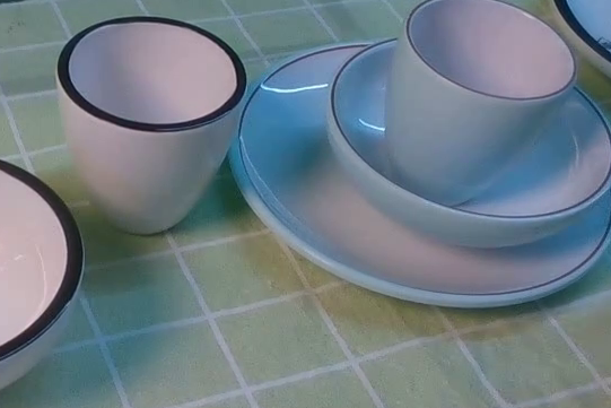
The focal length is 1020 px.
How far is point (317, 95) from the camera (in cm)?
51.0
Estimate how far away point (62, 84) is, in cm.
39.9
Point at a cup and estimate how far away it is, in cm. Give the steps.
Location: (150, 75)
Edges: (151, 17), (151, 233)
Span in the image = 233 - 17 = 216 px
True span ≈ 9.2 cm
Distance = focal length × true span / span in the image = 1020 × 9.2 / 216 = 43.4 cm
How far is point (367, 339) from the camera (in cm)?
42.2
